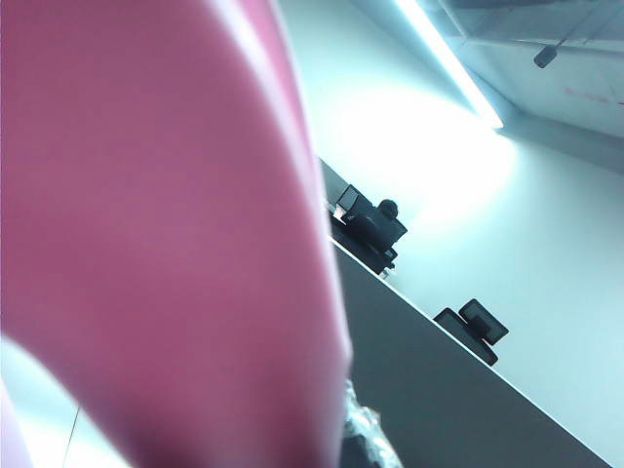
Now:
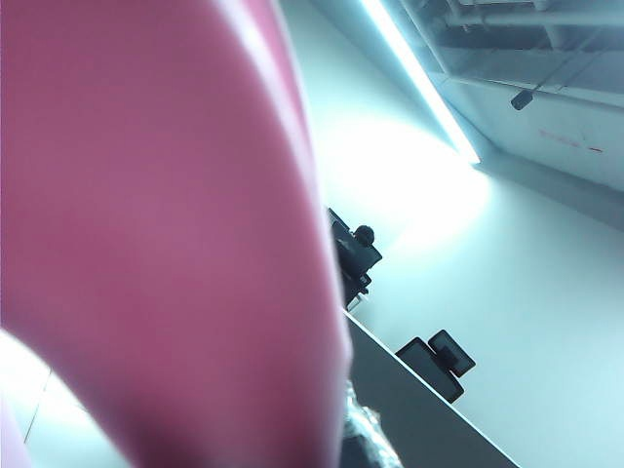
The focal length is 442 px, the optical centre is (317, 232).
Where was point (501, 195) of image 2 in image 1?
[528, 159]
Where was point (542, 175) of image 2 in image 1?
[570, 136]
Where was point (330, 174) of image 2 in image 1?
[349, 149]
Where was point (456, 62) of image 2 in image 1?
[474, 24]
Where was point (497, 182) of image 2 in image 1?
[523, 146]
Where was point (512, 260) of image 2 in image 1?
[542, 225]
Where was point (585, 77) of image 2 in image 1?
[611, 28]
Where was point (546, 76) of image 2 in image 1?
[569, 30]
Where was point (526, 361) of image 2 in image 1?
[561, 326]
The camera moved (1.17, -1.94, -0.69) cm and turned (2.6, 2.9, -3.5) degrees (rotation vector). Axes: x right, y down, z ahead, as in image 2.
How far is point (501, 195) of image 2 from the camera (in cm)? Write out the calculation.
Same point in image 1: (528, 159)
Lens distortion: small
With the camera's turn undone = (528, 159) rotated by (-2.6, -2.9, 3.5) degrees = (503, 193)
Shift in x = 503 - 501 = 2 px, too small to triangulate
Estimated depth ~ 426.7 cm
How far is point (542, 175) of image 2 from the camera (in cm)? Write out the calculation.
Same point in image 1: (570, 136)
Lens distortion: small
With the camera's turn undone = (570, 136) rotated by (-2.6, -2.9, 3.5) degrees = (544, 173)
Shift in x = 544 - 542 = 2 px, too small to triangulate
Estimated depth ~ 410.4 cm
